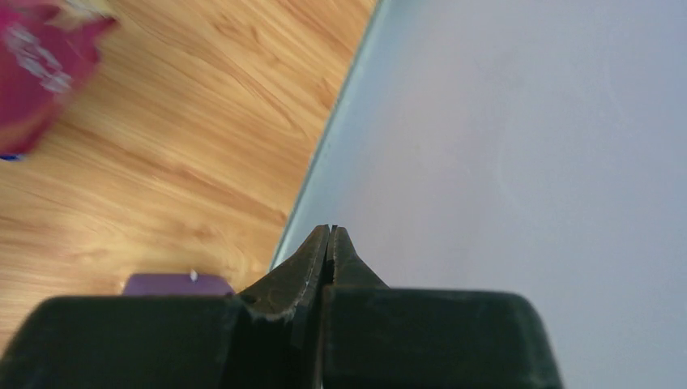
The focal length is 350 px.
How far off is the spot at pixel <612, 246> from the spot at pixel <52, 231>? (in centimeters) 46.8cm.
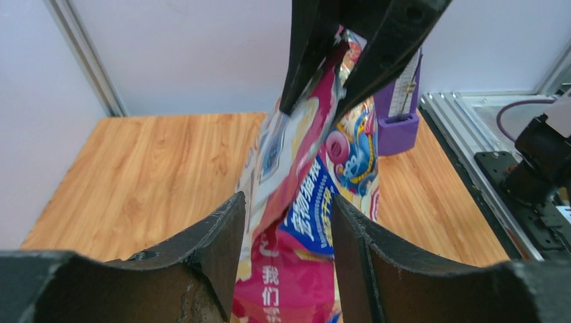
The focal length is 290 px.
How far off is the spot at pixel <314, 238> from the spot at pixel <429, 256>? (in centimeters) 14.1cm.
